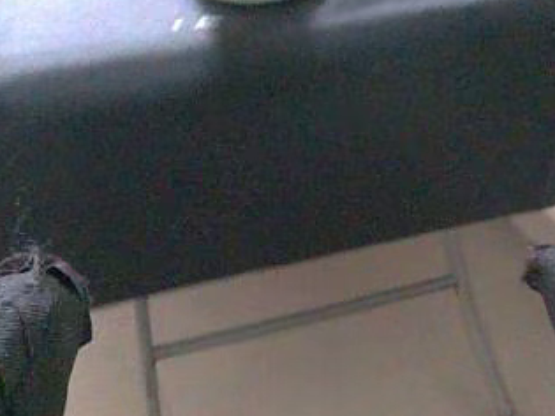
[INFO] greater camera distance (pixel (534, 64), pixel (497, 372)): Pixel (497, 372).
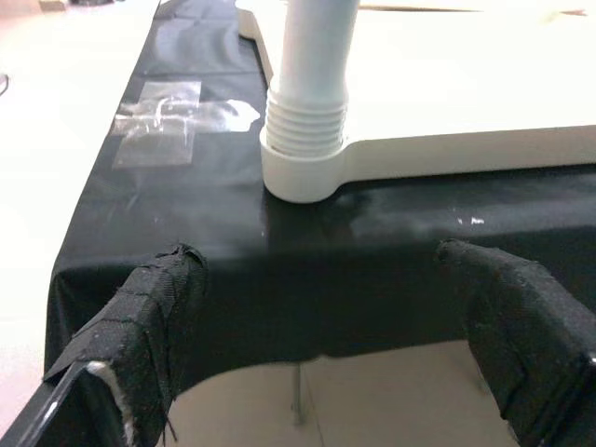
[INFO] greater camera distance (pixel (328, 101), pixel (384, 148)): Pixel (384, 148).
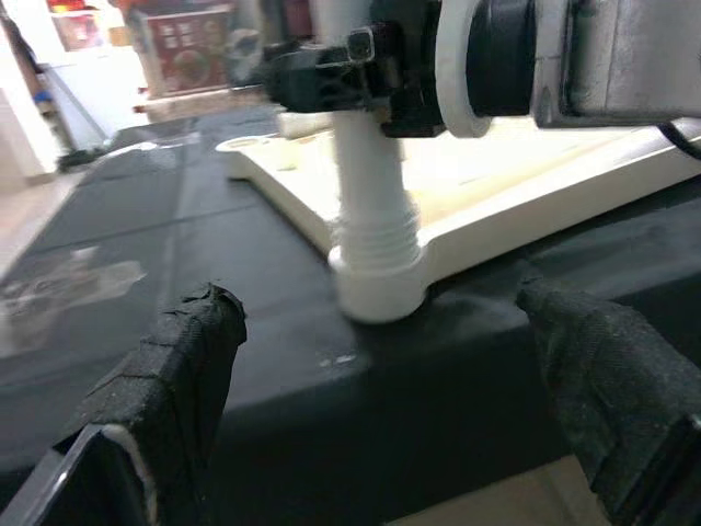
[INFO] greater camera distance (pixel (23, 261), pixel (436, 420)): Pixel (23, 261).
